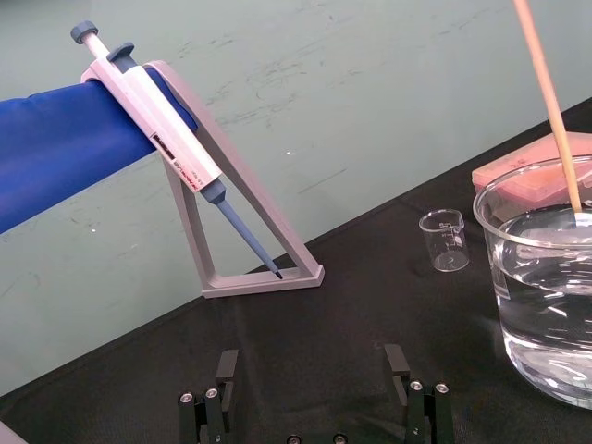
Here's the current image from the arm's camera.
Determine the distance from the spot at pixel column 326, row 175 to the spot at pixel column 110, row 215. Answer in meters. Round it. Just the number.
0.42
Identify the one closer to the camera: the spot at pixel column 116, row 370 or the spot at pixel column 138, row 150.
spot at pixel column 138, row 150
Determine the distance from the spot at pixel column 392, row 89 to the spot at pixel column 116, row 370. Answer in meters. Round it. Just the number.
0.67
From the camera, how far is the spot at pixel column 110, row 215 in meters? Round it. Just the number.
0.66
camera to the spot at pixel column 326, row 175 distance pls
Answer in meters. Round it. Just the number.
0.77
what depth is the spot at pixel column 392, row 89 at
Answer in meters. Round it. Just the number.
0.74
how far away is the spot at pixel column 431, row 111 from the camera in this shot
Answer in meters. Round it. Just the number.
0.79
